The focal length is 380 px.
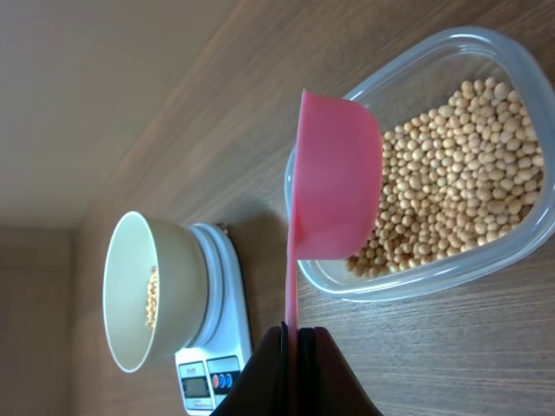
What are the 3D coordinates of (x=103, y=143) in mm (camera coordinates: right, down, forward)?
(-335, -124, 742)

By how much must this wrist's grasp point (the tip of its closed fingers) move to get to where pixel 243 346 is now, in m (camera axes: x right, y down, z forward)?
(-0.039, 0.104, 0.284)

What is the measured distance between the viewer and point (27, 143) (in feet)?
2.308

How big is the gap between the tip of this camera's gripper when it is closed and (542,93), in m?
0.138

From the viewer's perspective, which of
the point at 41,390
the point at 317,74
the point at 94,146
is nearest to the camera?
the point at 317,74

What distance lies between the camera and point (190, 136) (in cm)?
55.6

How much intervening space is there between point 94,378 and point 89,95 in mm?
600

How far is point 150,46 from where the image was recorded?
53.5 centimetres

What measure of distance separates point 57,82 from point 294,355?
63.3 cm

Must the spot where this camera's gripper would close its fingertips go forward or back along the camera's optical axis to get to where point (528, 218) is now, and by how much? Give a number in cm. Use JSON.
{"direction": "forward", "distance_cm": 5.1}

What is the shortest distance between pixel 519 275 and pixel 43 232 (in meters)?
1.174

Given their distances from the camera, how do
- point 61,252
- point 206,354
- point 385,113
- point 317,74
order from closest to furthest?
point 385,113, point 317,74, point 206,354, point 61,252

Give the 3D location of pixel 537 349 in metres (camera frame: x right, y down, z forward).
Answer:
(0.142, 0.077, 0.195)

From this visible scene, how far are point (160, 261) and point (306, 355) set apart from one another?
29.5 centimetres

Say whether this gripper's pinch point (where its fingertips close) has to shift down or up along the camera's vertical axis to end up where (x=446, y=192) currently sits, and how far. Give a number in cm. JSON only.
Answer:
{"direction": "up", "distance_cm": 4.4}

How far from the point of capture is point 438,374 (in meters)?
0.237

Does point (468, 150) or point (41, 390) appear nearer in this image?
point (468, 150)

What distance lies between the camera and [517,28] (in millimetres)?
216

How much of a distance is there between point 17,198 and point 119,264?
0.590 metres

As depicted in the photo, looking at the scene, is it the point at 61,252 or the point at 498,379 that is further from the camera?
the point at 61,252

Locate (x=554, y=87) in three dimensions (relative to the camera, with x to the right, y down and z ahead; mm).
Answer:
(155, -67, 198)

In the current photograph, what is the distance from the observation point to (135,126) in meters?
0.705

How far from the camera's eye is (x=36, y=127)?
0.662 m

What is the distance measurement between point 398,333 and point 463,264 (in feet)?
0.379

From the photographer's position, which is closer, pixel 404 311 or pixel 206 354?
pixel 404 311

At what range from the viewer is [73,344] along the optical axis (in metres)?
0.992

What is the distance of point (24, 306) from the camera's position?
100.3cm
